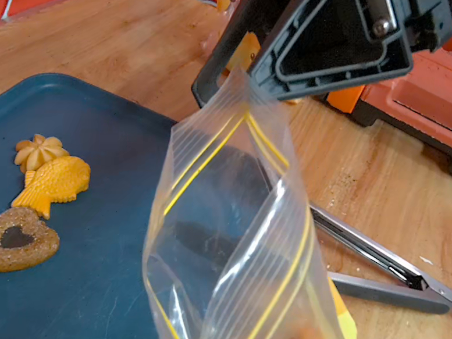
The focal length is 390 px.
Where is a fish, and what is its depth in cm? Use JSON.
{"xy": [54, 186], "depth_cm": 30.1}
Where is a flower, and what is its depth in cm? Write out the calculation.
Pixel: (42, 153)
Edges: (14, 162), (60, 141)
Apparent span = sqrt((60 - 14)**2 + (162 - 141)**2) = 51 px
Actual span ~ 4.0 cm
Depth = focal length * actual span / apparent span = 390 * 4.0 / 51 = 30.6 cm
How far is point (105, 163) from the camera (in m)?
0.349
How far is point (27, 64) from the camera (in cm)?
42.8
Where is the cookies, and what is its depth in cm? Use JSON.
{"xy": [18, 212], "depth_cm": 28.2}
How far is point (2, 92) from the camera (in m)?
0.391
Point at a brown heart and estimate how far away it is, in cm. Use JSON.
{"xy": [18, 247], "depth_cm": 26.3}
